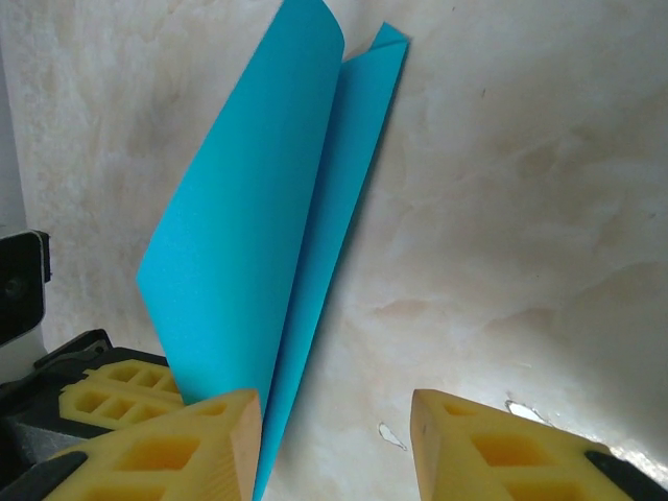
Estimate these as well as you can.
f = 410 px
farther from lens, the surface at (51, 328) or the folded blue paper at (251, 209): The surface at (51, 328)
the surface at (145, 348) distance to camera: 30.1 cm
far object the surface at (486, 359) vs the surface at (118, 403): The surface at (118, 403)
